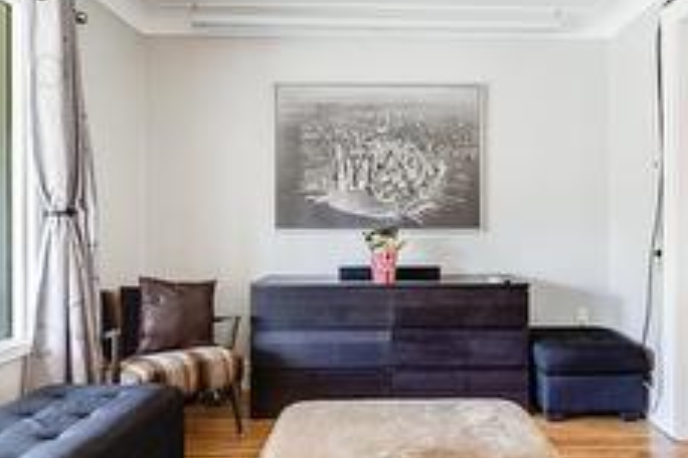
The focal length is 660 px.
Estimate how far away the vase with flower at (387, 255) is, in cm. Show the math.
Opposite edges: (386, 226), (386, 285)
True size ≈ 35.6 cm
Size in pixels = 285 - 226 = 59 px
Distance = focal length × true size / size in pixels = 660 × 35.6 / 59 = 398.2 cm
